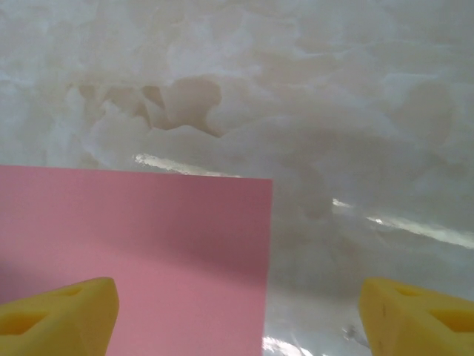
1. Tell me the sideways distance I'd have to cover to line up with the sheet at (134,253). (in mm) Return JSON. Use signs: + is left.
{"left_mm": 50}
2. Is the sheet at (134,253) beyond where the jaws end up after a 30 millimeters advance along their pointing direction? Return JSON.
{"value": true}
